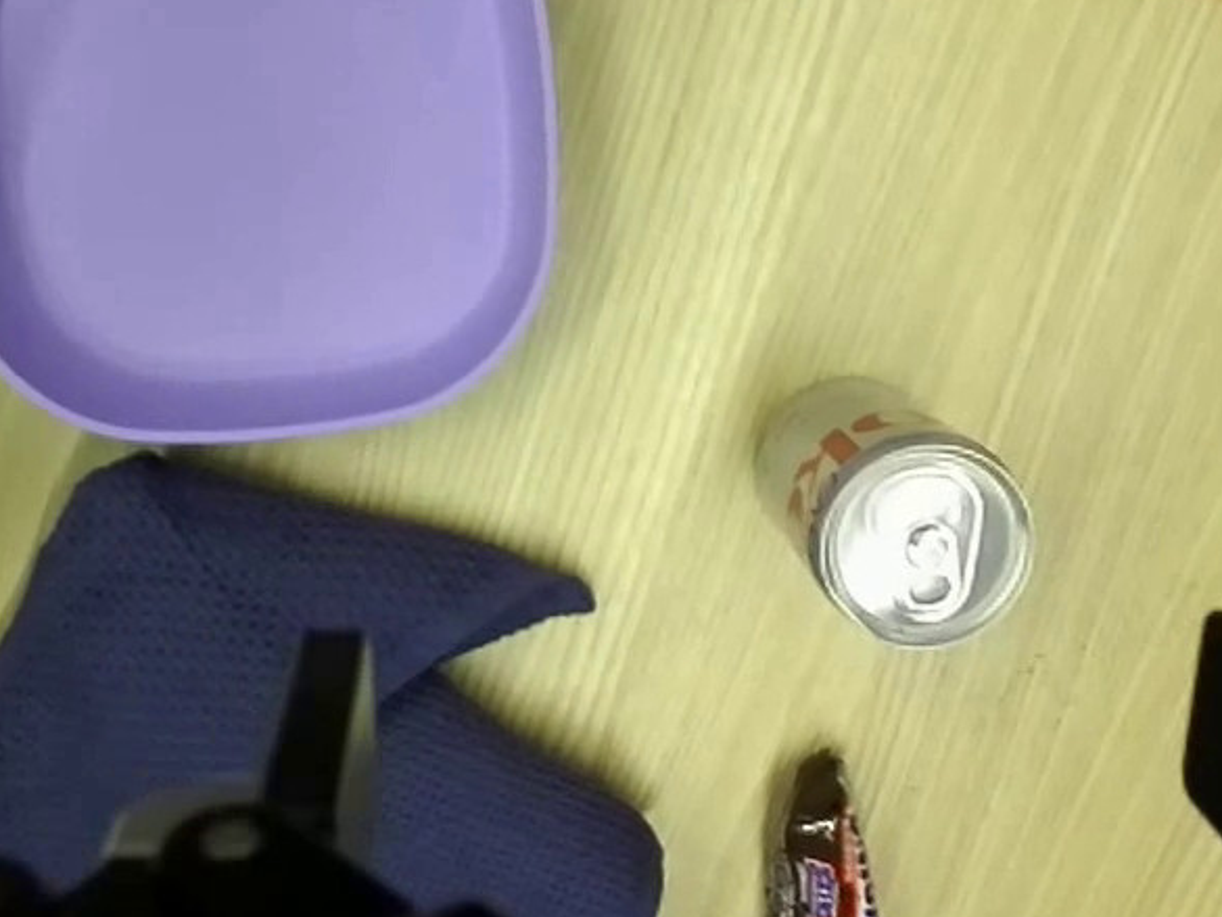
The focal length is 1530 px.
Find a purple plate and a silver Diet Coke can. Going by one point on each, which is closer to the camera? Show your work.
Purple plate: pixel (237, 90), depth: about 46.4 cm
Silver Diet Coke can: pixel (905, 512), depth: about 38.7 cm
Compare the depths: 38.7 < 46.4
Answer: silver Diet Coke can
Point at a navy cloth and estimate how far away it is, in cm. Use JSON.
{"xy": [199, 565], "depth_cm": 46.5}
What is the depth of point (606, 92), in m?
0.46
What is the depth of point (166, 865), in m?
0.11
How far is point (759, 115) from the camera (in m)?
0.46
